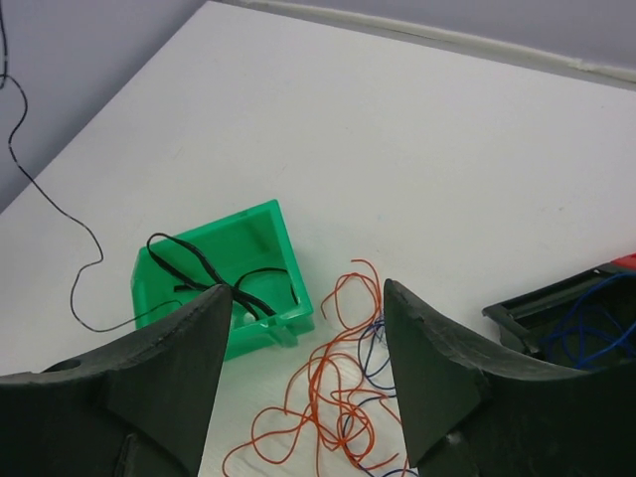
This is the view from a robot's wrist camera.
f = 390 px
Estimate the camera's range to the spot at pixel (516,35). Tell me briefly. That's 517 millimetres.
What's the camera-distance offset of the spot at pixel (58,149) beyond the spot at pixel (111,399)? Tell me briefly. 529 millimetres.
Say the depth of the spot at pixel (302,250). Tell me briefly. 432 millimetres from the camera.
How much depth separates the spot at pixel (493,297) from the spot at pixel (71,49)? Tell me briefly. 180 millimetres farther.
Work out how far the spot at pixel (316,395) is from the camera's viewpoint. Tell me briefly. Approximately 360 millimetres.
